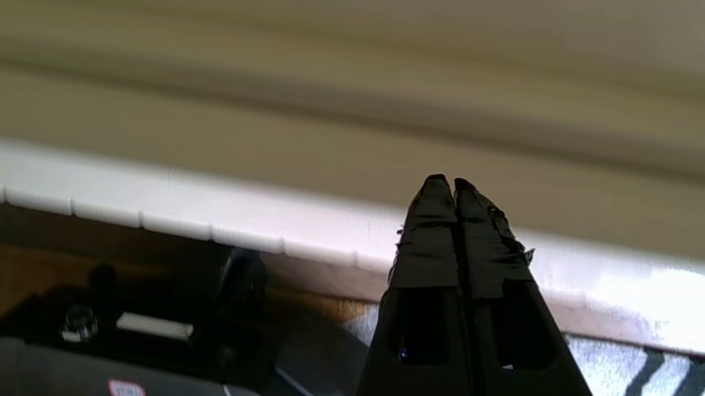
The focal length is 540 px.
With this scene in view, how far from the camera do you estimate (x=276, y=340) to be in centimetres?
48.9

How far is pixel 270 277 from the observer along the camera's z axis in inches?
25.81

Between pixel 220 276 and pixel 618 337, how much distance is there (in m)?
0.479

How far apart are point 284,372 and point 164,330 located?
0.389 ft

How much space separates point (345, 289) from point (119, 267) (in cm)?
27.1

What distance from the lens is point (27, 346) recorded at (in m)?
0.474

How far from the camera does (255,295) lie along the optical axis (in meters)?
0.624

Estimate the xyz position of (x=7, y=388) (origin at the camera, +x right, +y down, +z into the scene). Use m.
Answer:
(-0.311, 0.173, 0.502)

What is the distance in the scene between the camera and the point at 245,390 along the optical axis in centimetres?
43.9

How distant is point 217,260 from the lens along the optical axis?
23.68 inches

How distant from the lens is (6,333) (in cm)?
48.2

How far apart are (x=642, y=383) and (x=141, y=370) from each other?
0.583 meters

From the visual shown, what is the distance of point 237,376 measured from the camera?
1.462 feet

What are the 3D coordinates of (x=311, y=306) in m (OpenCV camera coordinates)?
(-0.050, 0.136, 0.671)

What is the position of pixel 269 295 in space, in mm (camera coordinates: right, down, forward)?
(-99, 119, 654)

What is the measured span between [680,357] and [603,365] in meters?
0.093

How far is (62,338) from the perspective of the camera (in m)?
0.482
